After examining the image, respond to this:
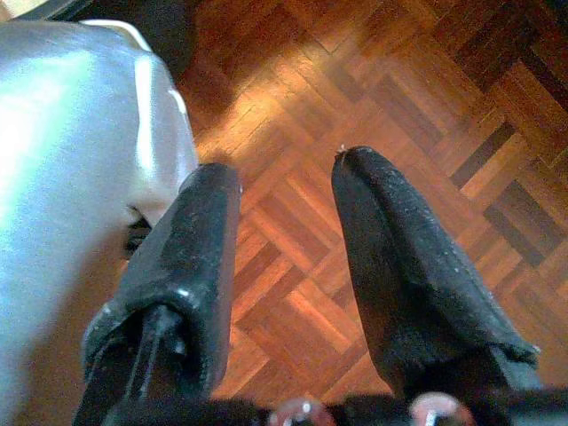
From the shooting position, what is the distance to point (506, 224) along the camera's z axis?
72.2cm

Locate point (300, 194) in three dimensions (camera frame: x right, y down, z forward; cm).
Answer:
(3.1, -2.6, 68.5)

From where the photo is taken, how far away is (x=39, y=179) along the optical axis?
95 mm

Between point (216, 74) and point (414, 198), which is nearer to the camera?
point (414, 198)

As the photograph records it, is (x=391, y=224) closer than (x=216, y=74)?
Yes

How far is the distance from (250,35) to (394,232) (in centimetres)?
67.5

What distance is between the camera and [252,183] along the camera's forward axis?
2.249ft

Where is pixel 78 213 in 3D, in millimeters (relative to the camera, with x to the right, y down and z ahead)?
(-58, 1, 101)

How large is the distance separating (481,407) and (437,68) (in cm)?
74.9

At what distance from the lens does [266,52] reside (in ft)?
2.159

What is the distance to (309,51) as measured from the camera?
66.2 centimetres

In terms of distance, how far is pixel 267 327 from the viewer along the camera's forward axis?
0.693 meters

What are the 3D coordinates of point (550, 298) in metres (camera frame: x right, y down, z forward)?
(0.541, 0.183, 0.728)

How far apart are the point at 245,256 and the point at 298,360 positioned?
22.4 centimetres

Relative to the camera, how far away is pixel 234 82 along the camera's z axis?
662mm

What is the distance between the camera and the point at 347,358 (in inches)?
26.91

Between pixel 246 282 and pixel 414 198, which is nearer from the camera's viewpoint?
pixel 414 198

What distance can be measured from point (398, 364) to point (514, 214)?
0.793m

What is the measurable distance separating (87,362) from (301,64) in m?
0.673

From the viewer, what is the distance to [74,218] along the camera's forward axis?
3.91 inches

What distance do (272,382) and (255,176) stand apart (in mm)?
401
